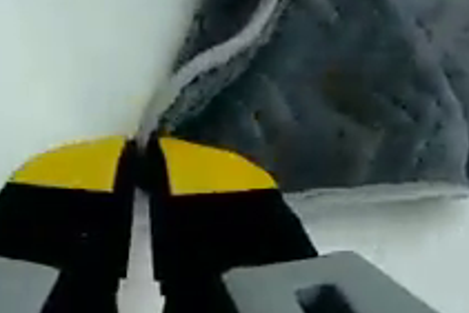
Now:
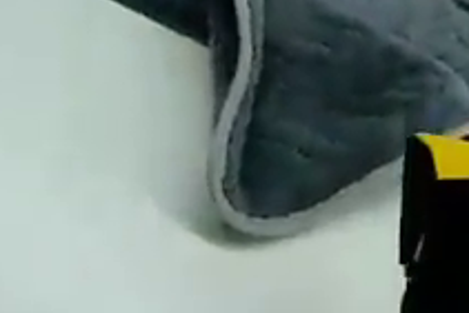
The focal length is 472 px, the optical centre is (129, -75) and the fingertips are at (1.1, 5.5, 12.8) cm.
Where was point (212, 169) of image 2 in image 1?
[155, 102]
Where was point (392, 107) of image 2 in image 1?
[374, 118]
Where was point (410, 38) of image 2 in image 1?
[430, 37]
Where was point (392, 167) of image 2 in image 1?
[344, 188]
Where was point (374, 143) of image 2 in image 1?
[339, 151]
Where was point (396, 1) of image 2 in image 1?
out of view
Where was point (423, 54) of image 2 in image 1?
[435, 64]
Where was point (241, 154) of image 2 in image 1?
[205, 100]
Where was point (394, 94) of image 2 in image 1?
[384, 102]
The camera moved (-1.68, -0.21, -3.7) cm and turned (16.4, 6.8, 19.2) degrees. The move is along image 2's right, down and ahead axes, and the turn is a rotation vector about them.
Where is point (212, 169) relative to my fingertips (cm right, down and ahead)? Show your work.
Same point in image 1: (155, 102)
Lens distortion: too large to triangulate
Depth ≈ 14.8 cm
Right of the camera ≈ 2.9 cm
Down from the camera ≈ 8.6 cm
From the fingertips = (right, down, depth) − fingertips = (2.9, 8.6, 14.8) − (1.1, 5.5, 12.8) = (1.8, 3.1, 2.0) cm
Between the fingers? no
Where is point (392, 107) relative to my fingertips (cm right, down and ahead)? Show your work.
Same point in image 1: (374, 118)
Lens distortion: too large to triangulate
Depth ≈ 17.8 cm
Right of the camera ≈ 11.8 cm
Down from the camera ≈ 8.3 cm
From the fingertips = (right, down, depth) − fingertips = (11.8, 8.3, 17.8) − (1.1, 5.5, 12.8) = (10.7, 2.8, 5.0) cm
Between the fingers? no
